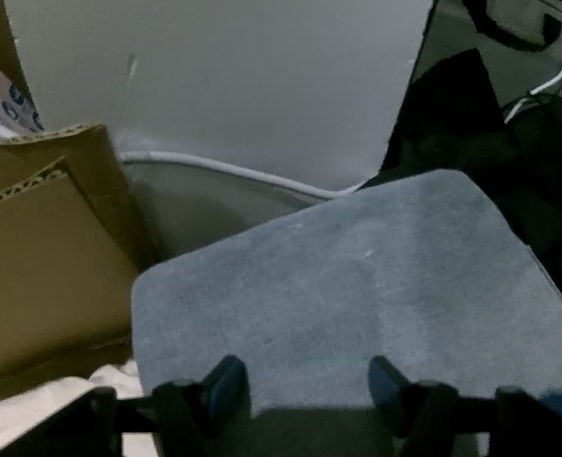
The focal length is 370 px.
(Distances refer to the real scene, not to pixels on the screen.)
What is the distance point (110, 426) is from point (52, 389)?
0.905ft

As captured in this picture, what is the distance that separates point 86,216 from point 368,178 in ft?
0.83

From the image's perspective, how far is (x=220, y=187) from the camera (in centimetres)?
26.0

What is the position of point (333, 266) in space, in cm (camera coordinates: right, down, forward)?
(2.6, 1.9, 18.4)

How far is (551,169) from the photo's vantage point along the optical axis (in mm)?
327

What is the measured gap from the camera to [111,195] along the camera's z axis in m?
0.18

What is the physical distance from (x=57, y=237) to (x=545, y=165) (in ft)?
1.45

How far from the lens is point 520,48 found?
0.41 meters

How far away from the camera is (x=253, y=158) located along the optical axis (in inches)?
10.70

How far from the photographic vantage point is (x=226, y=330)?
0.549 feet

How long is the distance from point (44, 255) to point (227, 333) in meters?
0.12

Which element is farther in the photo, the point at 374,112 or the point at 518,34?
the point at 518,34

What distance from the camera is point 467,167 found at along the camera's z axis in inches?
12.82

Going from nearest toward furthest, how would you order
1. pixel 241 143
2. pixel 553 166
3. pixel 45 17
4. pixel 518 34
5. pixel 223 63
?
pixel 45 17 → pixel 223 63 → pixel 241 143 → pixel 553 166 → pixel 518 34

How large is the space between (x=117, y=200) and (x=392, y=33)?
0.21 metres

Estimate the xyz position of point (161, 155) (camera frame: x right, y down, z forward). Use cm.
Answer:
(-7.3, -4.6, 21.6)

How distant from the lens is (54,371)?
28.3cm

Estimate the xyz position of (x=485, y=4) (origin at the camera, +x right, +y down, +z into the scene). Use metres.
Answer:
(0.267, -0.321, 0.383)

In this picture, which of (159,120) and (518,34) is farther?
(518,34)

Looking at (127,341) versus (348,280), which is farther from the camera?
(127,341)

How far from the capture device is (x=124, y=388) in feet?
0.89

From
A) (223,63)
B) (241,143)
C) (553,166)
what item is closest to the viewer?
(223,63)

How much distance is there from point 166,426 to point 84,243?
0.14 metres
